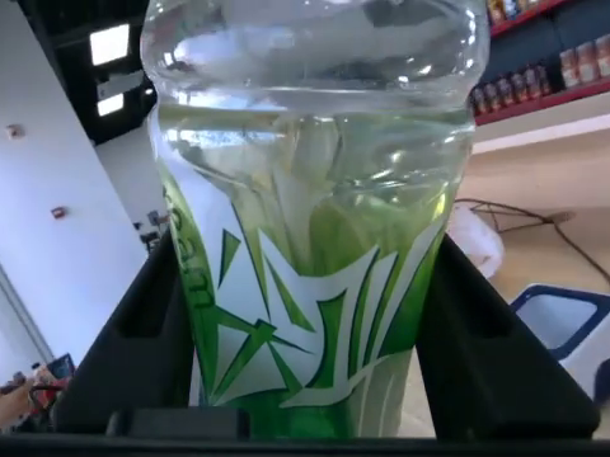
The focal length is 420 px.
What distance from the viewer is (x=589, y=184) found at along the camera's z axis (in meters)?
0.719

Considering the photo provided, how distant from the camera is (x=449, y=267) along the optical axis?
101mm

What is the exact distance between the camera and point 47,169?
2.891 m

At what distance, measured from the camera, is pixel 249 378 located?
0.285 feet

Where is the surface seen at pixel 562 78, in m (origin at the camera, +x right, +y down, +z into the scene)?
(1.183, -0.696, 2.018)

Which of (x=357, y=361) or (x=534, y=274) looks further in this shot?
(x=534, y=274)

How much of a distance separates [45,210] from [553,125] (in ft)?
10.481

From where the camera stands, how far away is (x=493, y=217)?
86.4cm

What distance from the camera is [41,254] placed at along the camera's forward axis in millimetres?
2886

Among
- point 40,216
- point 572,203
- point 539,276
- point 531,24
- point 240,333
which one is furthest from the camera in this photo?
point 40,216

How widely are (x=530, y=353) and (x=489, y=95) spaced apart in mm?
2419

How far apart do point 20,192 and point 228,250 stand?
11.275 ft

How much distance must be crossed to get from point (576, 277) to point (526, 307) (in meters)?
0.182

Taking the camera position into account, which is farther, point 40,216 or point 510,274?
point 40,216

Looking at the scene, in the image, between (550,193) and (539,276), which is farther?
(550,193)

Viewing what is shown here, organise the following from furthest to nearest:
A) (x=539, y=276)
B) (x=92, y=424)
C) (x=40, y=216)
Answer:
(x=40, y=216) > (x=539, y=276) > (x=92, y=424)

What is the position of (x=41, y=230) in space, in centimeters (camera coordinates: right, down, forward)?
(-192.6, 1.6, 287.8)

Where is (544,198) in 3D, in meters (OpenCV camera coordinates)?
(0.436, -0.054, 0.798)

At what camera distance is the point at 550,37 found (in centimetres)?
205.4

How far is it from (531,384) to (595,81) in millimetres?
2249

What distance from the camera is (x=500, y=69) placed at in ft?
7.559

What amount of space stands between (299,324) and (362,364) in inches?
0.70

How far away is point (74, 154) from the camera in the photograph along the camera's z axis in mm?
2960
